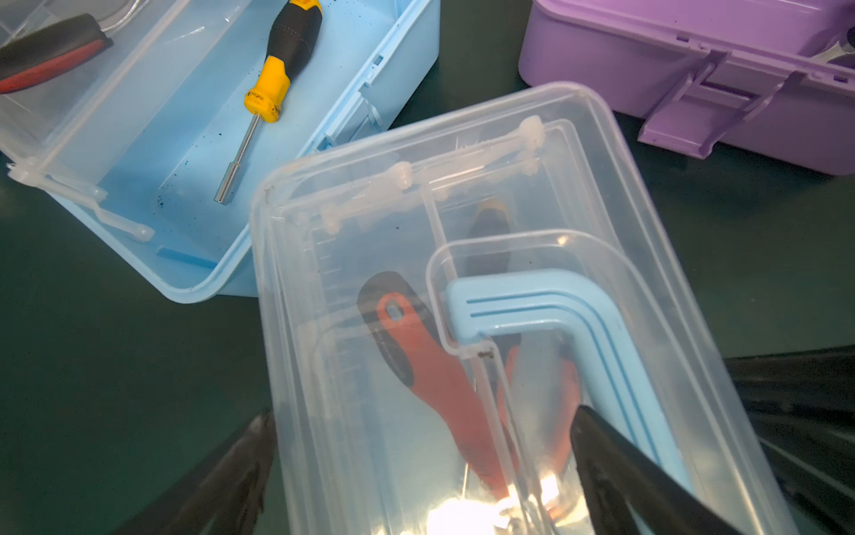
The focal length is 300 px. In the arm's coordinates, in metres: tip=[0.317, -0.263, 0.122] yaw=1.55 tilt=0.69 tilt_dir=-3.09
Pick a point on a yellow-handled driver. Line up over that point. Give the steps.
Yellow-handled driver: pixel (282, 60)
Where the gripper would land: (434, 376)
Gap right in the picture ≈ -0.124 m
Gap up in the picture ≈ 0.233 m
Picture right, in the arm's axes = (cos(yaw), sin(yaw)) = (cos(1.55), sin(1.55)) = (0.021, 1.000)
Picture up, in the arm's axes = (-sin(yaw), cos(yaw)) = (-1.000, 0.021)
Move = gap right · picture right + gap up · picture up = -0.124 · (0.021, 1.000) + 0.233 · (-1.000, 0.021) = (-0.236, -0.119) m
Goal = tip + move = (0.317, -0.263) + (-0.236, -0.119) = (0.081, -0.382) m
Length of the move = √((-0.236)² + (-0.119)²) = 0.264 m
Lined up already (within 0.02 m)? 0.264 ≥ 0.02, so no
